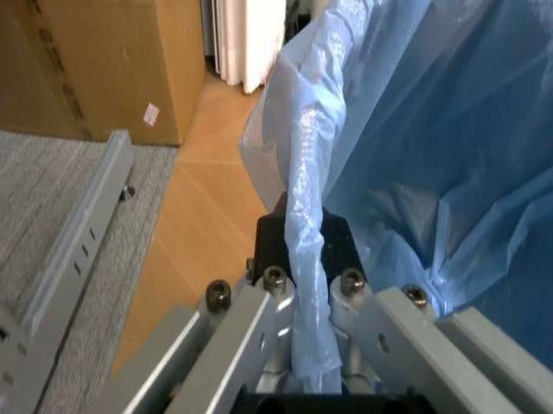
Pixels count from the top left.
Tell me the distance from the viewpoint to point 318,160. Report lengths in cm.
Approximately 11.0 cm.
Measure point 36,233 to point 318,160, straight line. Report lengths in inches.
I get 27.1 in.
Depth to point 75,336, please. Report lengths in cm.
45.9 cm or so.
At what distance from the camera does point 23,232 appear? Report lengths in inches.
About 22.3 in from the camera.
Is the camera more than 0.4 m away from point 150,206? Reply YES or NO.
YES.
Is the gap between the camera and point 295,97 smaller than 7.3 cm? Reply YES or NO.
NO.
